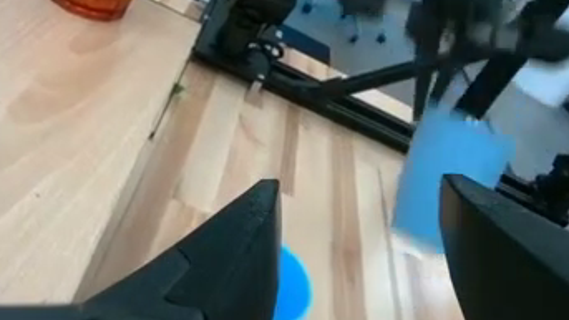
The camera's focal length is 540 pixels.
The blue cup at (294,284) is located thirty-three centimetres from the end effector's fingertips.
